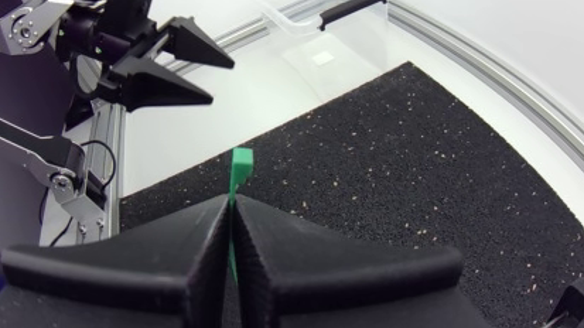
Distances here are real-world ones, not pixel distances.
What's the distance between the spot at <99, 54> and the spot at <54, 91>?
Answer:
My estimate is 232.1 centimeters.
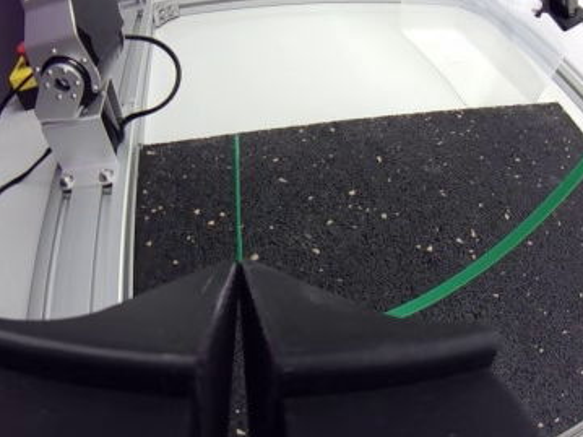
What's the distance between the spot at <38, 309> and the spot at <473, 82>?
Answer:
My estimate is 53.8 centimeters.
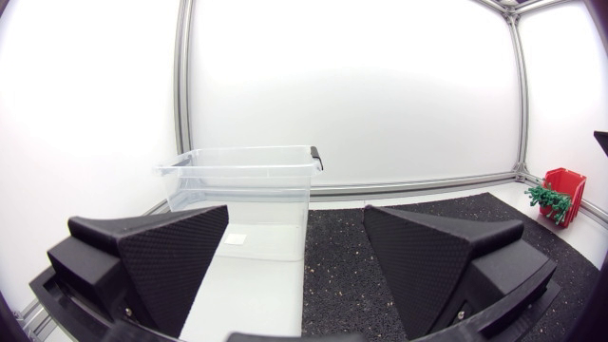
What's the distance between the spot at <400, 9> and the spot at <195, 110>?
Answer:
My estimate is 73.6 centimeters.
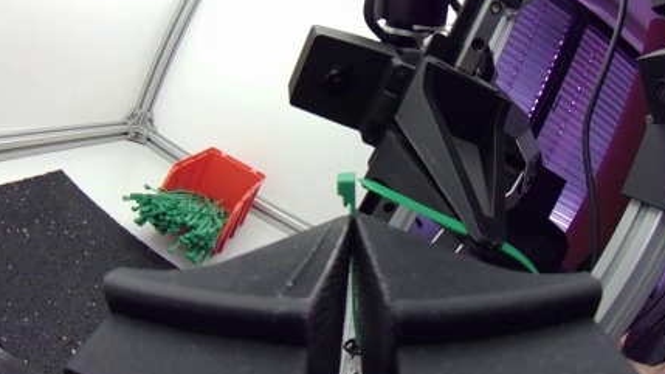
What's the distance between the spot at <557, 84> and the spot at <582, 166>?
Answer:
My estimate is 70.8 centimeters.
